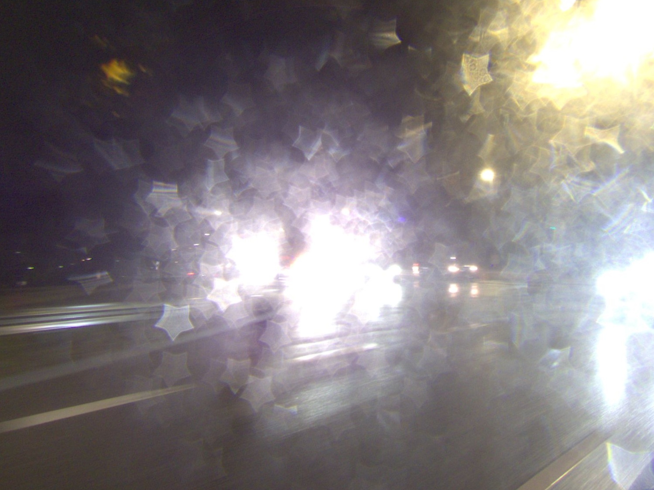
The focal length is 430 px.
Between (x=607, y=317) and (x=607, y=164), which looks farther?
(x=607, y=164)

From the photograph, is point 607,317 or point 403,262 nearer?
point 607,317

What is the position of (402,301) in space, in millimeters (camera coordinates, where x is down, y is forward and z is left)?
(1469, 11656, -2034)

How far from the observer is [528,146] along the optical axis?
149ft

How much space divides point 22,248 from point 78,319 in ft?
190

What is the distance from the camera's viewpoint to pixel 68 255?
7654 cm

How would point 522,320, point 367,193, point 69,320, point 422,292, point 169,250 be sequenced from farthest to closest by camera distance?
point 169,250 > point 367,193 > point 422,292 > point 522,320 > point 69,320

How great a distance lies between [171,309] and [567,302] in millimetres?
10089

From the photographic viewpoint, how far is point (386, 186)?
181 ft

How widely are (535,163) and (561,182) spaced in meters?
4.87

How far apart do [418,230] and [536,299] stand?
159 feet

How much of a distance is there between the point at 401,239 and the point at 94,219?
45.7 meters

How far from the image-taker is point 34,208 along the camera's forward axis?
5387 centimetres

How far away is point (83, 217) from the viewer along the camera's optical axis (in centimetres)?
6521

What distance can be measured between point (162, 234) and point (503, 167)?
56.5 m

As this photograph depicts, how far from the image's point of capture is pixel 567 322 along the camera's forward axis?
27.7ft

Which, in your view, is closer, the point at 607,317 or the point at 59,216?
the point at 607,317

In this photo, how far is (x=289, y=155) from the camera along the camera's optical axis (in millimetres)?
16701

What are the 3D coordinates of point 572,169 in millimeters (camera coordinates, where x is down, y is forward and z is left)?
(-6624, 39817, -22439)

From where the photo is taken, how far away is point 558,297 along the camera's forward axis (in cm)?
1257

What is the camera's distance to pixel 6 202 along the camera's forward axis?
2053 inches

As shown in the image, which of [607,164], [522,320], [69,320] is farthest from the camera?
[607,164]

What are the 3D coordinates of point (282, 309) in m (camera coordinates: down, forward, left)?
(1.39, 9.68, 1.00)
